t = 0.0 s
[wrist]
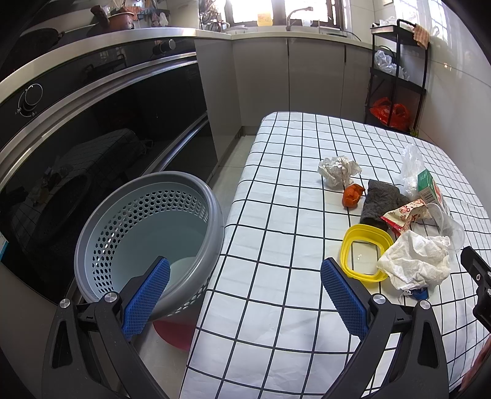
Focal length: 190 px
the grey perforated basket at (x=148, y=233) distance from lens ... 14.8 inches
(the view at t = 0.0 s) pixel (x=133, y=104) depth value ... 14.8 inches
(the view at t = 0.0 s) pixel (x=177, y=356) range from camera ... 13.3 inches
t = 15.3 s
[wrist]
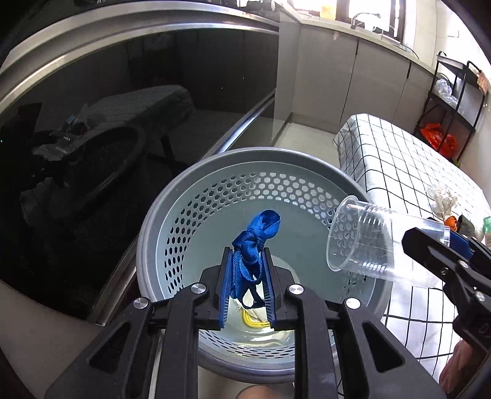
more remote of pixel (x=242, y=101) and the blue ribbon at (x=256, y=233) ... Pixel (x=242, y=101)
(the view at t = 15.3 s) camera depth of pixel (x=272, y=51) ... 19.0 inches
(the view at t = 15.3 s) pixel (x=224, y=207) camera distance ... 11.5 inches
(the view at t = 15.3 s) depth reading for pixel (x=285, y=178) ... 10.6 inches
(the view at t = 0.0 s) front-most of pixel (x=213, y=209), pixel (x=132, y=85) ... Pixel (x=213, y=209)
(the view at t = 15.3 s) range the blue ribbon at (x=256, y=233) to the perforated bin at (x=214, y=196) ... 6.5 inches
